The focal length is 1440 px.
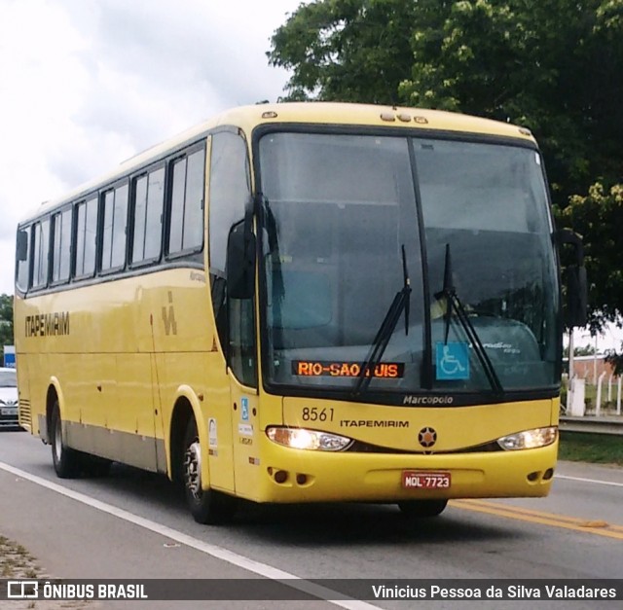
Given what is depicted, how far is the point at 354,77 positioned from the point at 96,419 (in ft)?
46.5

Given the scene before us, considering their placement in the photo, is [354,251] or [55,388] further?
[55,388]

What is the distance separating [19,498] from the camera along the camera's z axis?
15.6 meters

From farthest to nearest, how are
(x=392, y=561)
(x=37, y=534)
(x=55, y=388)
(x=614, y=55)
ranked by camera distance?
1. (x=614, y=55)
2. (x=55, y=388)
3. (x=37, y=534)
4. (x=392, y=561)

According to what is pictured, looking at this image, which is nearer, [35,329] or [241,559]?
[241,559]

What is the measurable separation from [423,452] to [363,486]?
0.55 m

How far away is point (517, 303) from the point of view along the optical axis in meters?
11.6

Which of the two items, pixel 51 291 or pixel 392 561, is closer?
pixel 392 561

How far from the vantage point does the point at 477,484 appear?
11273mm

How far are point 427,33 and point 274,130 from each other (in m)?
14.3

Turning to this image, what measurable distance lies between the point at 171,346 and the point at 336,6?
1753cm

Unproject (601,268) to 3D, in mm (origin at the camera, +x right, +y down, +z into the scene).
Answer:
(4991, -637, 24750)

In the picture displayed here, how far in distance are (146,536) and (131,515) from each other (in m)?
1.82

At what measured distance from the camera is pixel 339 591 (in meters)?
9.14

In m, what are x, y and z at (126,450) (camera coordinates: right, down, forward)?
(-2.00, 1.58, 15.52)

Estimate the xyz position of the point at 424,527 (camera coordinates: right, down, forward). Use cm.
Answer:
(101, 198, 1278)

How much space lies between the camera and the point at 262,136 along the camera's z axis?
11602mm

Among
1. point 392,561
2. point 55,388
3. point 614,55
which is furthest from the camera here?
point 614,55

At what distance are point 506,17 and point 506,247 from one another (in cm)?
1343

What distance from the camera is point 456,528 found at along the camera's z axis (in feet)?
41.6

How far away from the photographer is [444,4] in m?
26.5

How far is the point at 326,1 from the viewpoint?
101 ft

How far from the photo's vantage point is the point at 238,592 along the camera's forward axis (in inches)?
361
